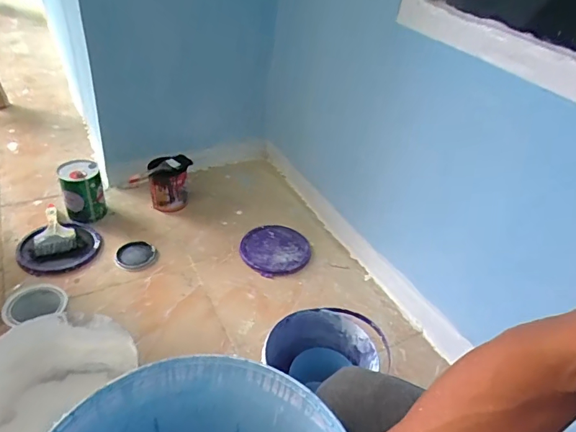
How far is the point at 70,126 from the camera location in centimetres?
153.5

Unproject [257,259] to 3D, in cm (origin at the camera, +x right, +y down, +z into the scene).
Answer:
(-7.7, 11.0, 109.1)

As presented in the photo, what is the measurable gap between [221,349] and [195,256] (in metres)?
0.284

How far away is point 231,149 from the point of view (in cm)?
142.0

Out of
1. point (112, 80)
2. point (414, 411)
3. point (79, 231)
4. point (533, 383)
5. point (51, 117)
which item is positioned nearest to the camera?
point (533, 383)

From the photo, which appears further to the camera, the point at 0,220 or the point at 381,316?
the point at 0,220

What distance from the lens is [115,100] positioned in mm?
1307

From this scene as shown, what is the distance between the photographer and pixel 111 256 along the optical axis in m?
1.092

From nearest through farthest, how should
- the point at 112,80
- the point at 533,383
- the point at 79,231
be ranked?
the point at 533,383
the point at 79,231
the point at 112,80

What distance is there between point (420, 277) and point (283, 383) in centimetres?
56.9

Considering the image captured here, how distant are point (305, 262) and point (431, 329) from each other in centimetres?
33.5

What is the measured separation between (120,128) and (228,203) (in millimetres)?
466

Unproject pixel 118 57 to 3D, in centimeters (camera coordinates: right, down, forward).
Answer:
(-44.4, -41.5, 113.6)

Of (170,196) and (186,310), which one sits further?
(170,196)

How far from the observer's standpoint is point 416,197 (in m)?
0.935

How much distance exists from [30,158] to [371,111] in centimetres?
104.8

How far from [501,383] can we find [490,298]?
568mm

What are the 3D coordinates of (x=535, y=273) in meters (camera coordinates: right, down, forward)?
(0.448, 0.104, 0.786)

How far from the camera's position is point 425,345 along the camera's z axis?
95.3 centimetres

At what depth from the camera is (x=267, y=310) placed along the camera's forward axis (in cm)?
98.0

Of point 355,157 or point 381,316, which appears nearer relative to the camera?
point 381,316

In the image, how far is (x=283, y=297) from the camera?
1006 millimetres

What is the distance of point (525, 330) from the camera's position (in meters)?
0.354
